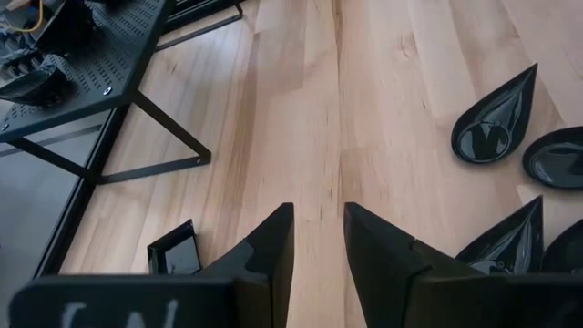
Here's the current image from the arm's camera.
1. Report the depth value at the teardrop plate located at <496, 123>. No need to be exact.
around 10 in
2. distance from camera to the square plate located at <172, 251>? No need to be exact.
around 13 in
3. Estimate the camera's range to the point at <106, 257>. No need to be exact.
around 15 in
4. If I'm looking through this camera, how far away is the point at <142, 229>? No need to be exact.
around 14 in
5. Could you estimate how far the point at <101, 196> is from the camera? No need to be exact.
around 17 in
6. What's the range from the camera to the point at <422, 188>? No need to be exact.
around 10 in
